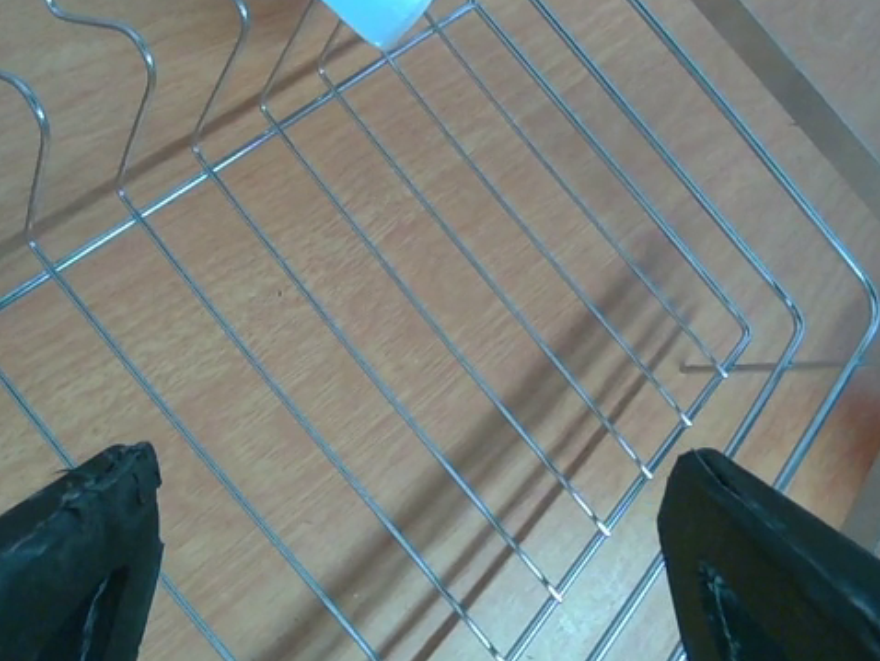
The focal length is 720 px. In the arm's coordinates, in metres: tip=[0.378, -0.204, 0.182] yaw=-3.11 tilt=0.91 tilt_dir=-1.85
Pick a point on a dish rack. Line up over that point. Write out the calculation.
Dish rack: at (799, 100)
Spot straight below the gripper: (227, 512)
Error right in the picture ≈ 0.169 m
Error up in the picture ≈ 0.139 m
Picture right, in the arm's axes = (cos(yaw), sin(yaw)) = (cos(-3.11), sin(-3.11)) = (-1.000, -0.032)
Picture up, in the arm's axes = (-sin(yaw), cos(yaw)) = (0.032, -1.000)
Move = error right × picture right + error up × picture up = 0.169 × (-1.000, -0.032) + 0.139 × (0.032, -1.000) = (-0.165, -0.144) m
New position = tip + move = (0.378, -0.204) + (-0.165, -0.144) = (0.213, -0.348) m
Length of the move = √((-0.165)² + (-0.144)²) = 0.219 m
Lined up already (within 0.02 m)? 0.219 ≥ 0.02, so no
